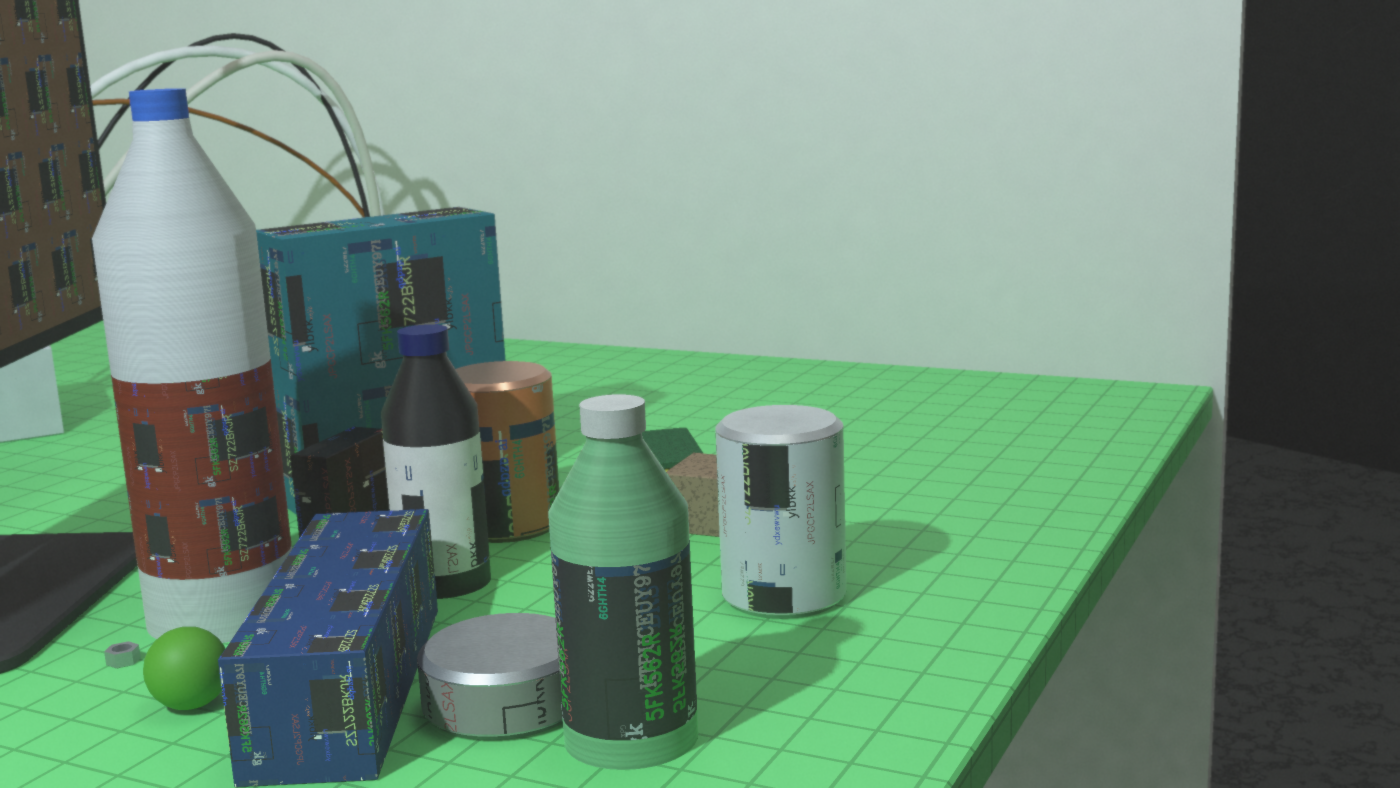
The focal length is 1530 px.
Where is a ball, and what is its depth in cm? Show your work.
Pixel: (184, 668)
Edge pixels: (179, 709), (187, 626)
Apparent size = sqrt((187 - 179)**2 + (709 - 626)**2) = 83 px
True size ~ 4.2 cm
Depth = focal length * true size / apparent size = 1530 * 4.2 / 83 = 77.4 cm
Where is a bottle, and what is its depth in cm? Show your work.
Pixel: (190, 377)
Edge pixels: (111, 374), (269, 356)
Apparent size = sqrt((269 - 111)**2 + (374 - 356)**2) = 159 px
True size ~ 8.5 cm
Depth = focal length * true size / apparent size = 1530 * 8.5 / 159 = 81.8 cm
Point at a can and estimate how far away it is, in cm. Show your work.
Pixel: (781, 510)
Edge pixels: (779, 405), (783, 618)
Apparent size = sqrt((783 - 779)**2 + (618 - 405)**2) = 213 px
True size ~ 12.3 cm
Depth = focal length * true size / apparent size = 1530 * 12.3 / 213 = 88.4 cm
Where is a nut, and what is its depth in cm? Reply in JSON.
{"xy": [122, 654], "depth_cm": 85.1}
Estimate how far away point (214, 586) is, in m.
0.873
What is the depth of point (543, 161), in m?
1.602
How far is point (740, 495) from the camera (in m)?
0.869
